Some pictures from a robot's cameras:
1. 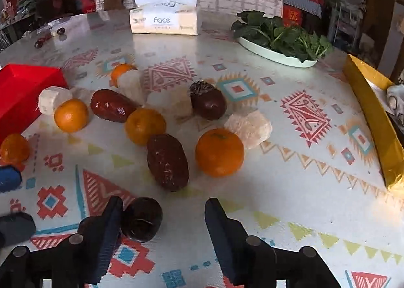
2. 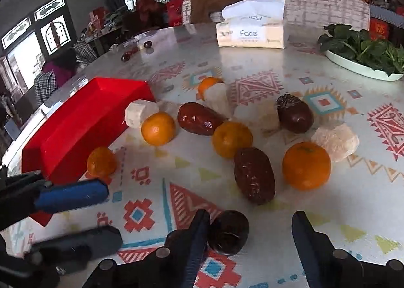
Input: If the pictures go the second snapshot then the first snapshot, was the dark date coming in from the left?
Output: No
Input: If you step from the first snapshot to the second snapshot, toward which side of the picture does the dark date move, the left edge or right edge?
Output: Right edge
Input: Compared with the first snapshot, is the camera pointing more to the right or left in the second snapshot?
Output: Left
